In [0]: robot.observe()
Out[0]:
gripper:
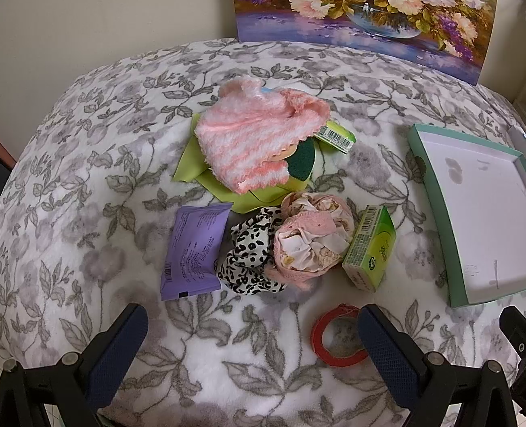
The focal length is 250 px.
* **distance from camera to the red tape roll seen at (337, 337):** 19.1 centimeters.
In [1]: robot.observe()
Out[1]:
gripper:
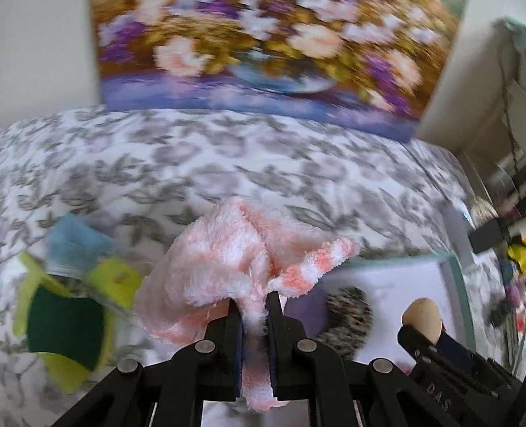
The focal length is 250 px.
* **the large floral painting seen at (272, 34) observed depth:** 29.4 centimeters.
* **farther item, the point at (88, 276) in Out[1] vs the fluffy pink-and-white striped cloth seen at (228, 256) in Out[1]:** The point at (88, 276) in Out[1].
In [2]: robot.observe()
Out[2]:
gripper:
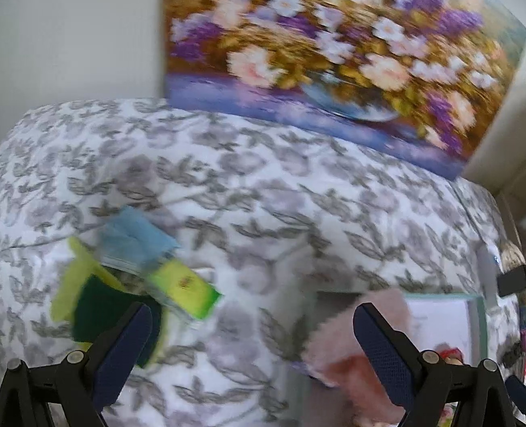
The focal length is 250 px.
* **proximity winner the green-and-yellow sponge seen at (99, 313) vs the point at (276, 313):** The green-and-yellow sponge seen at (99, 313).
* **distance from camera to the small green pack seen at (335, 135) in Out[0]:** 24.8 centimeters.
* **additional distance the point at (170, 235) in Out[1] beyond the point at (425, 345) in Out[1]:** 13.1 centimeters.
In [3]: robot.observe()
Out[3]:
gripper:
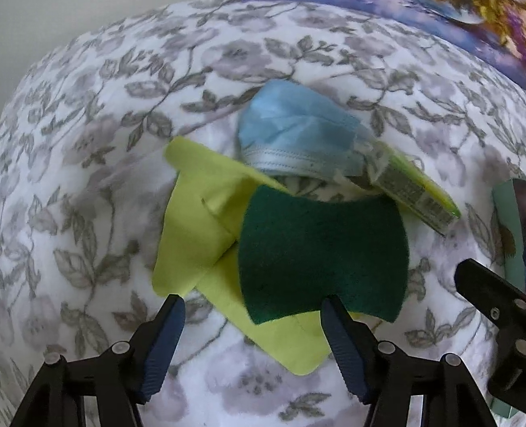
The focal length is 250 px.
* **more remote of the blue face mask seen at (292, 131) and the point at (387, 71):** The point at (387, 71).
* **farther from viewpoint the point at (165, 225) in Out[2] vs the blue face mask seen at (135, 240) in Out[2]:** The point at (165, 225) in Out[2].
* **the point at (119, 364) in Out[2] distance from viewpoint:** 6.6 centimeters.
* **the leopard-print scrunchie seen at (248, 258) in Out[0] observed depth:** 18.3 centimeters.
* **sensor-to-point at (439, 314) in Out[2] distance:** 25.7 centimeters.
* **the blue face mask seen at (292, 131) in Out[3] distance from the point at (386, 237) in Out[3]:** 8.6 centimeters.
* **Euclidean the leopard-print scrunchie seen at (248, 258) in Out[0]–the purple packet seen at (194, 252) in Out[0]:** 5.5 centimeters.
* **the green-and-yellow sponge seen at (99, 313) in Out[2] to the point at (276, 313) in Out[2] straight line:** 18.3 centimeters.
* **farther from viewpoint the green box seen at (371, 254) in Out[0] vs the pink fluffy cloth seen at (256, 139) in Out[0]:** The pink fluffy cloth.
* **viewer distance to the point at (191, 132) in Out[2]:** 37.4 centimeters.
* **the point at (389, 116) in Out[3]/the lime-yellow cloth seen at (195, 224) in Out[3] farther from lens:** The point at (389, 116) in Out[3].
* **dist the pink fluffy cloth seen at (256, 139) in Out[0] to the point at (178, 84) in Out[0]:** 27.7 centimeters.
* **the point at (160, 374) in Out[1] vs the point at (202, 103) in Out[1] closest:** The point at (160, 374) in Out[1].
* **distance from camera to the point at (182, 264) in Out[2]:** 23.7 centimeters.
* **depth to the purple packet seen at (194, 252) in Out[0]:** 20.8 centimeters.
